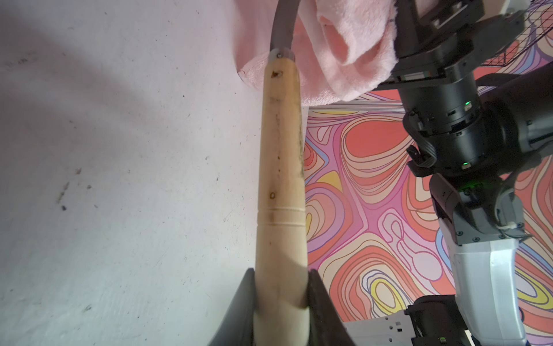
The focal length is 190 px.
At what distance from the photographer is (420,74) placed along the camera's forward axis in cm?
15.9

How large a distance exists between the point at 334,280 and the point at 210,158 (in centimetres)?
72.1

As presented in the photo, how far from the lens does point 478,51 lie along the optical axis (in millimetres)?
136

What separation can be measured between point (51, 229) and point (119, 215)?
0.03 metres

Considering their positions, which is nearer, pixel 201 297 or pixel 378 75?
pixel 378 75

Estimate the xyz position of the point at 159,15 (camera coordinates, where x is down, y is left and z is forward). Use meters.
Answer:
(-0.100, 0.082, 0.133)

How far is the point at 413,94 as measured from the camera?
185 millimetres

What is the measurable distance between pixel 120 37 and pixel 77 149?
0.06m

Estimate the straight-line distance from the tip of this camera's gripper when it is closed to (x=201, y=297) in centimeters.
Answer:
16.6

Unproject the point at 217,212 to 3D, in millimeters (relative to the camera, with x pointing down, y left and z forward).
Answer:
(47, 71, 228)

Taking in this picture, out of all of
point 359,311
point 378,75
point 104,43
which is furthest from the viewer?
point 359,311

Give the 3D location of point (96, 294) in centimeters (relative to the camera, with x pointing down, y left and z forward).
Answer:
(6.8, 10.6, 11.3)

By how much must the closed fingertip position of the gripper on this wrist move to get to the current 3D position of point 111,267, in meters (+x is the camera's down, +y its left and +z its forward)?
(0.006, 0.103, 0.024)

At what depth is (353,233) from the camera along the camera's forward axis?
2.471ft

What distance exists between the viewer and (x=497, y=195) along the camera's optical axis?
0.18 m

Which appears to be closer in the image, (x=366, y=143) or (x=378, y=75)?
(x=378, y=75)

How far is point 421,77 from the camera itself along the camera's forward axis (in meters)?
0.16

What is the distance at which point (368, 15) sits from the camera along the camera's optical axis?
0.14m

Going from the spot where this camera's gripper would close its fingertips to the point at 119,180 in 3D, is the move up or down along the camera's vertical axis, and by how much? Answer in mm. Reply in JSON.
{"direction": "up", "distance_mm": 45}

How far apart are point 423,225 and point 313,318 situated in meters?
0.84

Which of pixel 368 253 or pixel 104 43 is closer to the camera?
pixel 104 43

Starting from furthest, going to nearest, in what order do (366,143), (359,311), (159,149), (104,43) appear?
(366,143) > (359,311) > (159,149) > (104,43)

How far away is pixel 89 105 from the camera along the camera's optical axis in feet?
0.33

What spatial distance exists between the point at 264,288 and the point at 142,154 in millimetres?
117

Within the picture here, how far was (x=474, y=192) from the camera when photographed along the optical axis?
0.639 feet

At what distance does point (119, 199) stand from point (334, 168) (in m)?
0.80

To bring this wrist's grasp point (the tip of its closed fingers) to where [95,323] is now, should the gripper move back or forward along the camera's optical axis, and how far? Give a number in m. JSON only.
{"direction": "forward", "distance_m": 0.018}
